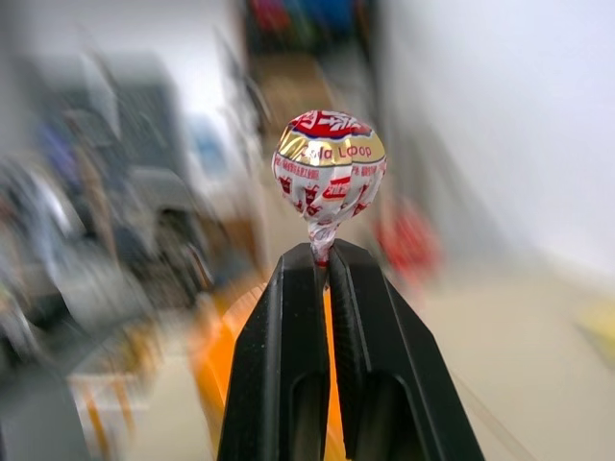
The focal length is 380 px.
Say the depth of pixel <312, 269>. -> Approximately 8.1 centimetres
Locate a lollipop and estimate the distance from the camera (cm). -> <329, 164>, 8.7 centimetres
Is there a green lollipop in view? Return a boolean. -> False
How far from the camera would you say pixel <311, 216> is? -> Approximately 9.2 centimetres
